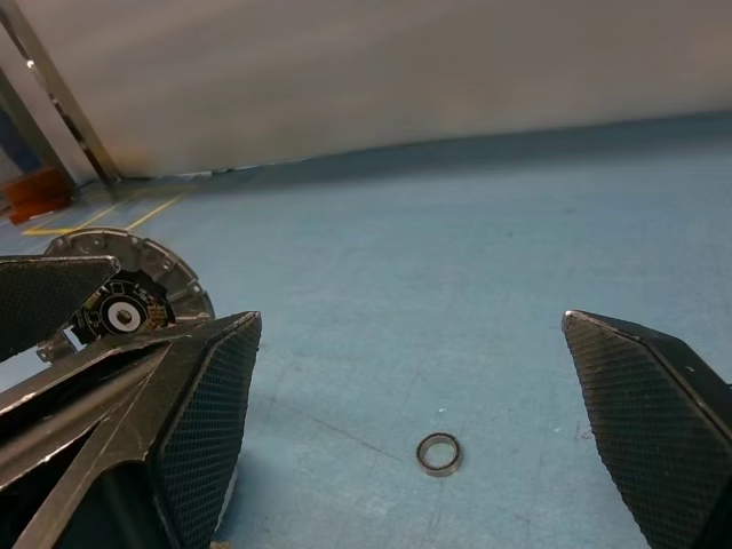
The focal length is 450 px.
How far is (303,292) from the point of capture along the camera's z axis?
0.362m

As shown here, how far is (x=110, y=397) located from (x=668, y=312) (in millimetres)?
254

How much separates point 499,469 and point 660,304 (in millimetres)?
133

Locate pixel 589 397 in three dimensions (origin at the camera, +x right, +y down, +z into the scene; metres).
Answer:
(0.048, 0.026, 0.094)

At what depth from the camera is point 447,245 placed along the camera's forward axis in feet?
1.176

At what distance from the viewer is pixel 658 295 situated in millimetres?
246

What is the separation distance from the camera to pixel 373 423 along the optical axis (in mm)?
228

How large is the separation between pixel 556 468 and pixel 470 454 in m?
0.035

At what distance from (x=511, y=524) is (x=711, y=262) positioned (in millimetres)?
200

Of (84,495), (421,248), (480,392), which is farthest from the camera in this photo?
(421,248)

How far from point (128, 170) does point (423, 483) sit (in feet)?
2.887

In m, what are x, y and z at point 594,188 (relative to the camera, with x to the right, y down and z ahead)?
(0.190, -0.071, 0.367)

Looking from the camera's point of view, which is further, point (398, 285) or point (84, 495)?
point (398, 285)

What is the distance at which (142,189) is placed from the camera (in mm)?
843

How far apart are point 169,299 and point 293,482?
102mm

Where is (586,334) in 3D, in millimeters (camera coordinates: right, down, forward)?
(48, 13, 96)

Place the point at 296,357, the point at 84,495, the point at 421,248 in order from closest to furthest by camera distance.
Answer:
the point at 84,495 < the point at 296,357 < the point at 421,248

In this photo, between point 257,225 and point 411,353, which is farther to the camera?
point 257,225

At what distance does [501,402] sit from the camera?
0.707ft

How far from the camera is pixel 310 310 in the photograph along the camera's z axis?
33.6 centimetres

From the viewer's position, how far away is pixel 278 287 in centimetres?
37.9

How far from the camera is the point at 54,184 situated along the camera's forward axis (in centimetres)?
86.9

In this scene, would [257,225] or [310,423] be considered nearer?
[310,423]
